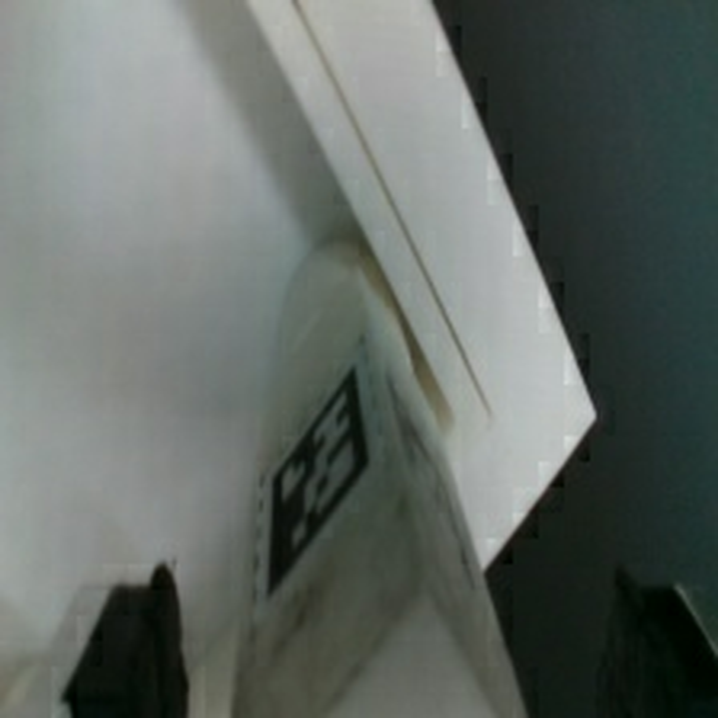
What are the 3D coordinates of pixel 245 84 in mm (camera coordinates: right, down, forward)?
(-30, -38, 129)

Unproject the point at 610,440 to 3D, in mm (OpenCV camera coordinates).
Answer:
(82, 16, 169)

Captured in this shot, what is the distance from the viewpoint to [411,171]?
11.3cm

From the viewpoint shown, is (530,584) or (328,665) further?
(530,584)

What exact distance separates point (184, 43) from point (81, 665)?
0.09 metres

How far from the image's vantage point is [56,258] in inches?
5.19

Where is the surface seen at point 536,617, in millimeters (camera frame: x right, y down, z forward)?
(62, 53, 181)

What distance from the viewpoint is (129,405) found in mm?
143

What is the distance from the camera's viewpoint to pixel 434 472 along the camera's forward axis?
92 mm

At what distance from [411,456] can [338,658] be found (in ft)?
0.08

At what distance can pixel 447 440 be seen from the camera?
0.13m

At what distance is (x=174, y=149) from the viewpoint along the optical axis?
5.11 inches

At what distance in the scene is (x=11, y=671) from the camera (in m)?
0.16

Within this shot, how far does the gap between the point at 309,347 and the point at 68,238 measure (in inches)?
2.67

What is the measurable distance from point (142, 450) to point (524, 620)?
0.430 ft

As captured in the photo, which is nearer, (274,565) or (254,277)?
(274,565)

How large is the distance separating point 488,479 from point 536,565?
5.6cm

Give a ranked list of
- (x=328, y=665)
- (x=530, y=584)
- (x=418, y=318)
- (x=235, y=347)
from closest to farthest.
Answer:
1. (x=328, y=665)
2. (x=418, y=318)
3. (x=235, y=347)
4. (x=530, y=584)

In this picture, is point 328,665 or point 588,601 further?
point 588,601

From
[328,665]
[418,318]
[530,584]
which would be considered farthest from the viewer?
[530,584]

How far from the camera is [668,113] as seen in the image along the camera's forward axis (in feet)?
0.48

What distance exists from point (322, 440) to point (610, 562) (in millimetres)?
135

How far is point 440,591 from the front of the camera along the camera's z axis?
0.203ft
